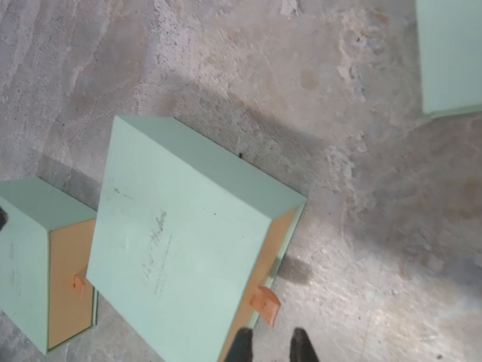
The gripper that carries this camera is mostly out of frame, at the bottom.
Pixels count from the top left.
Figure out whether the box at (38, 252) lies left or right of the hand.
left

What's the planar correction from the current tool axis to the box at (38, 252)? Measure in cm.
left 15.4 cm and down 3.9 cm

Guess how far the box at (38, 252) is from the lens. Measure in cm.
19.2 cm

